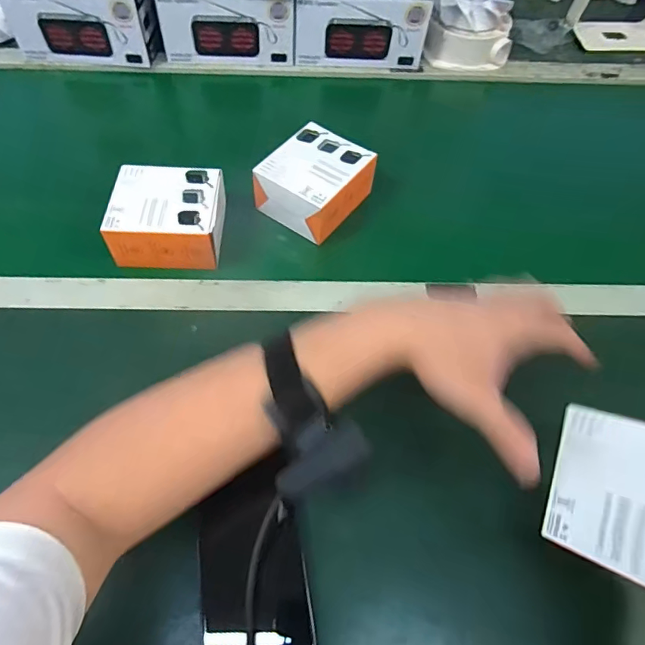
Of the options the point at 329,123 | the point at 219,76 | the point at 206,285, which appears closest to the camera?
the point at 206,285

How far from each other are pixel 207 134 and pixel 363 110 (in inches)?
10.61

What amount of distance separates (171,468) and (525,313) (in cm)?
27.2

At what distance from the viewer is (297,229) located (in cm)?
53.9

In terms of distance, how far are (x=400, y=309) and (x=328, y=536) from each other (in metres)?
0.192

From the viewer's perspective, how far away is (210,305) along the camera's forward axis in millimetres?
494

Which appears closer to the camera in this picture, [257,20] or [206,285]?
[206,285]

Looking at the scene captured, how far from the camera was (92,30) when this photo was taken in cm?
63.9

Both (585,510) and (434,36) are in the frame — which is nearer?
(585,510)

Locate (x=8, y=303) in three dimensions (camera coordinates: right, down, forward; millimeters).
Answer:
(-328, -20, 482)

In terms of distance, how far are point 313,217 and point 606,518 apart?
0.370 metres

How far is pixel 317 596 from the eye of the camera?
1.210 feet

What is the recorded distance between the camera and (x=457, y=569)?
37.8 centimetres

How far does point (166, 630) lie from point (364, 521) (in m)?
0.162

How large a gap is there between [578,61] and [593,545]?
75.4cm

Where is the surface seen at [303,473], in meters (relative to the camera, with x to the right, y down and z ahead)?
(-0.013, 0.104, 0.334)

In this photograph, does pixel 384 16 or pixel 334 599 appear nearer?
pixel 334 599

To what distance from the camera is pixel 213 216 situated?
0.487 m

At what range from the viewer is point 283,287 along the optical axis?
0.503 metres

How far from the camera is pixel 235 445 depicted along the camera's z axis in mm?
310

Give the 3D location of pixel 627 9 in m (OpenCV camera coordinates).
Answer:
(0.534, -0.549, 0.828)

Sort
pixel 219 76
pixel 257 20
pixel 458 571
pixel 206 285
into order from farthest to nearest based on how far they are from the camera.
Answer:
pixel 219 76 → pixel 257 20 → pixel 206 285 → pixel 458 571

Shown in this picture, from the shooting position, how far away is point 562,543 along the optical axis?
347 mm
